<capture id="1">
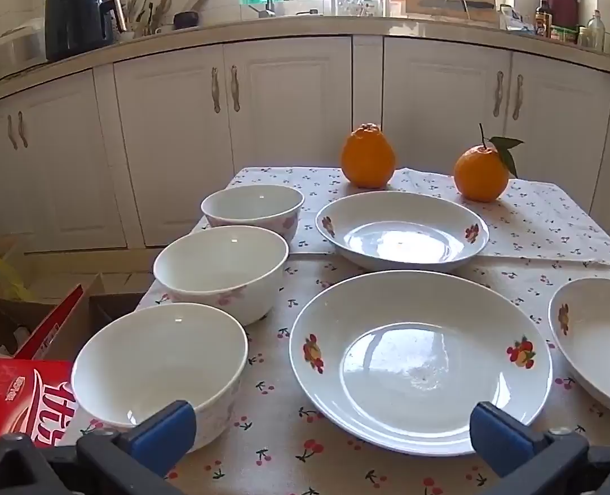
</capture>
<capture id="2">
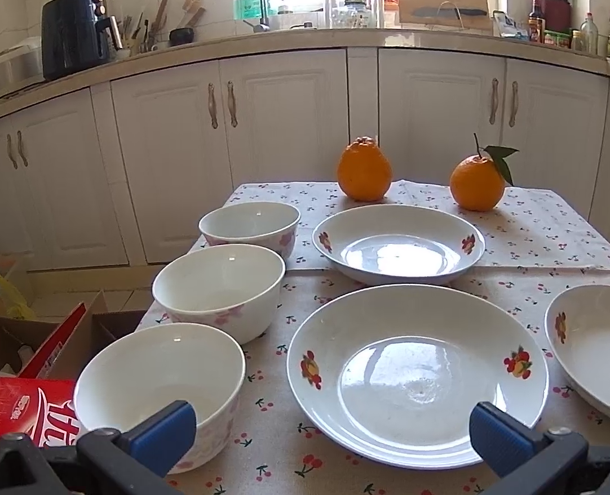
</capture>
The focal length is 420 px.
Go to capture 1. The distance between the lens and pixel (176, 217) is 55.6 in.
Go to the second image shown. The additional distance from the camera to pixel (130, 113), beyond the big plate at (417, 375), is 37.1 in.
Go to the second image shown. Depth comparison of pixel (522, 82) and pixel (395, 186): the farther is pixel (522, 82).
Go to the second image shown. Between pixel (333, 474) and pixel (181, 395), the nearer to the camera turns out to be pixel (333, 474).
